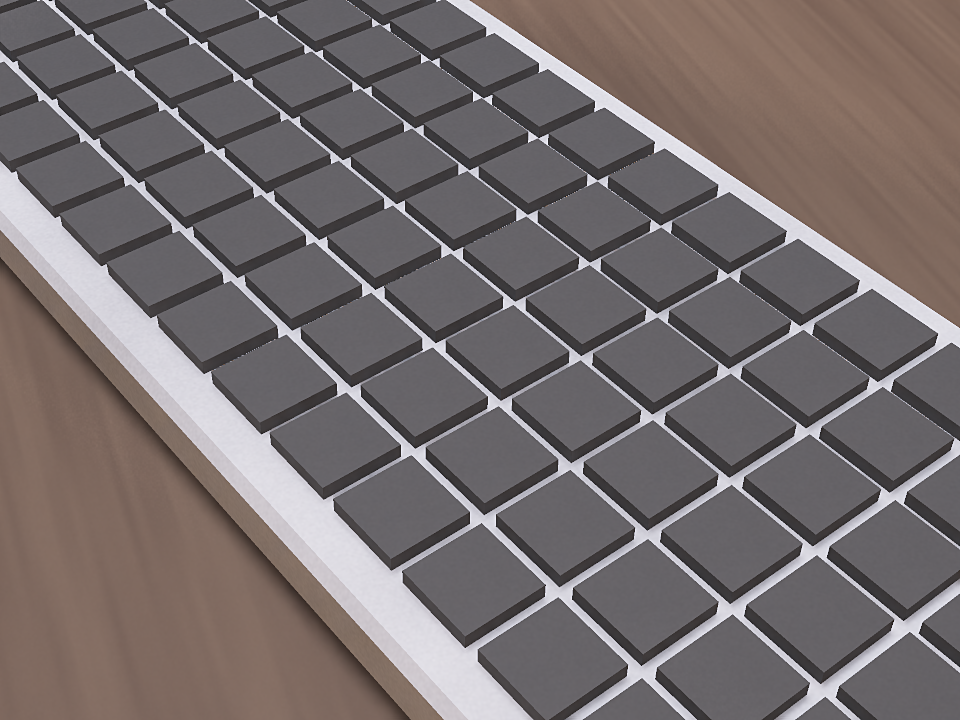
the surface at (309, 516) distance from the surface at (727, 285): 94 millimeters
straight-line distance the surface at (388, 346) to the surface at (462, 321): 16 millimeters
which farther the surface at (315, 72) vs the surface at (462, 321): the surface at (315, 72)
